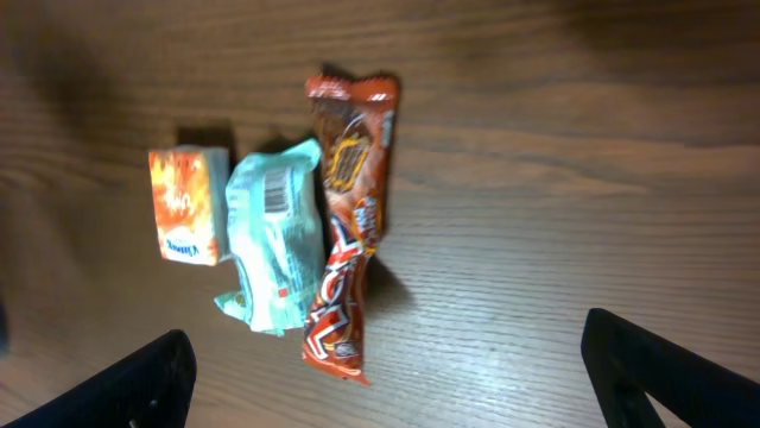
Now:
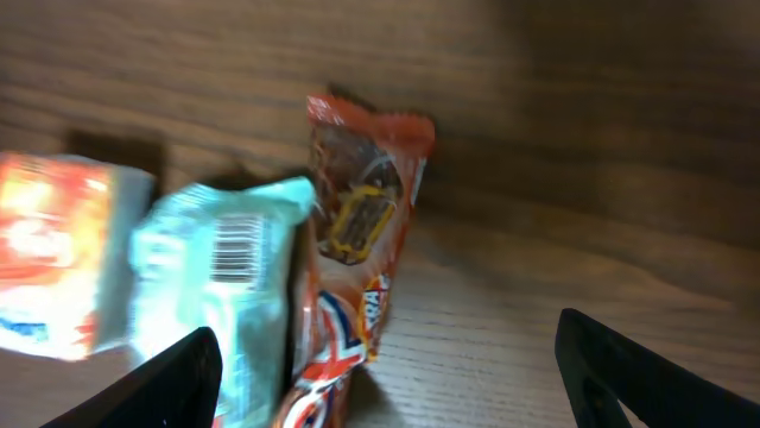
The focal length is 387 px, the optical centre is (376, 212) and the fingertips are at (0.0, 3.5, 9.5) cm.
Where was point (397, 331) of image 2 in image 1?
[395, 232]
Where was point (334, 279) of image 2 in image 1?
[334, 203]
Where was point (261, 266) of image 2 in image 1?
[291, 201]
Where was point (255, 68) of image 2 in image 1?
[274, 63]
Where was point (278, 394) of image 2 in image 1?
[320, 275]
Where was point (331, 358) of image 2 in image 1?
[339, 251]
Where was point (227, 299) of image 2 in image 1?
[276, 223]
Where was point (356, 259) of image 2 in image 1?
[346, 189]
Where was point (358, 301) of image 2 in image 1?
[350, 215]
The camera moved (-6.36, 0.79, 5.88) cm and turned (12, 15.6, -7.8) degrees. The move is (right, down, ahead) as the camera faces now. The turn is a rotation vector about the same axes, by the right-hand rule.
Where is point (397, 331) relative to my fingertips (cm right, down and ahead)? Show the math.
Match in image 1: (395, 232)
Lens distortion: small
With the camera's turn undone = (395, 232) rotated by (-12, -15.6, 7.8) degrees = (278, 312)
Parallax in x = 278 - 397 = -119 px
Pixels from centre = 278 - 376 = -98 px
Depth = (focal length × move right - pixels from centre × move ahead) / parallax = (387 × (-6.36) - (-98) × 5.88) / (-119) = (-2461.32 - (-576.24)) / (-119) = -1885.08 / (-119) = 15.8 cm
Right of the camera = (x - centre x) × depth / focal length = (397 - 376) × 15.8 / 387 = 0.9 cm
Down from the camera = (y - centre y) × depth / focal length = (331 - 212) × 15.8 / 387 = 4.9 cm
Offset = (right, down, depth) - fingertips = (0.9, 4.9, 15.8) - (0.0, 3.5, 9.5) = (0.9, 1.4, 6.3) cm
Is that point where the fingertips would close? no
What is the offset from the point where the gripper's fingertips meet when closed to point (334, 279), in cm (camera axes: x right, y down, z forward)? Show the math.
Match in image 1: (334, 203)
Lens distortion: small
With the camera's turn undone = (334, 203) rotated by (-12, -15.6, 7.8) degrees = (216, 274)
Parallax in x = 216 - 334 = -118 px
Pixels from centre = 216 - 376 = -160 px
Depth = (focal length × move right - pixels from centre × move ahead) / parallax = (387 × (-6.36) - (-160) × 5.88) / (-118) = (-2461.32 - (-940.8)) / (-118) = -1520.52 / (-118) = 12.9 cm
Right of the camera = (x - centre x) × depth / focal length = (334 - 376) × 12.9 / 387 = -1.4 cm
Down from the camera = (y - centre y) × depth / focal length = (279 - 212) × 12.9 / 387 = 2.2 cm
Offset = (right, down, depth) - fingertips = (-1.4, 2.2, 12.9) - (0.0, 3.5, 9.5) = (-1.4, -1.3, 3.4) cm
Is that point where the fingertips would close? no
